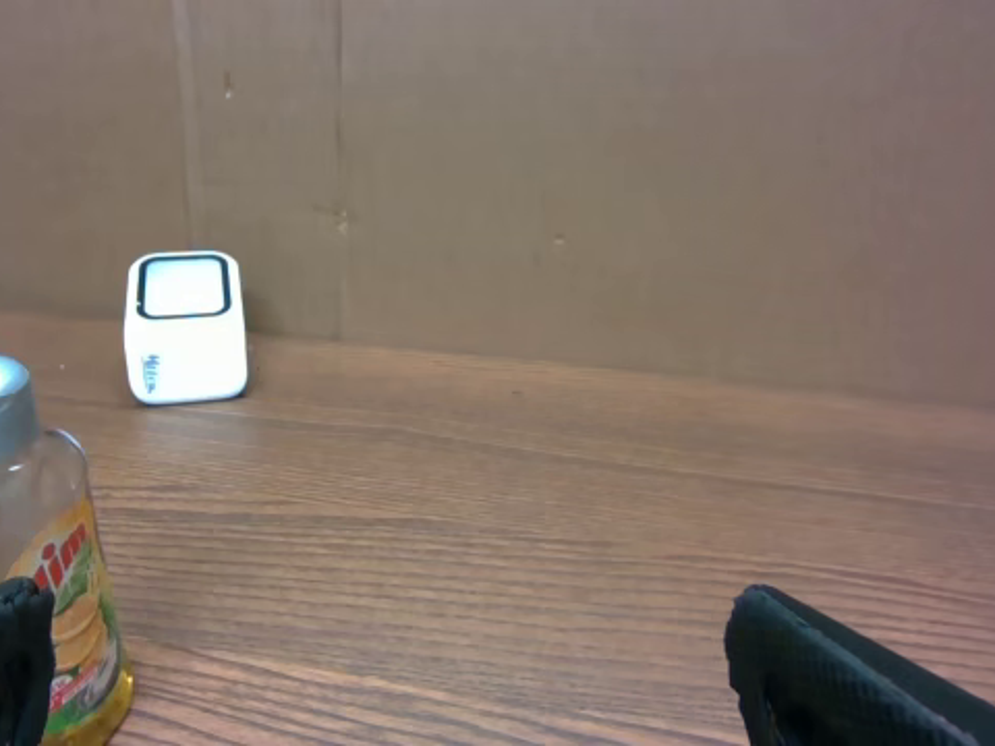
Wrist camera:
If this photo were flipped horizontally, which side would the bottle near x=5, y=508 be on, left or right? right
Sorting the image centre and the label near x=61, y=560 by x descending, which comes first, the object or the centre? the centre
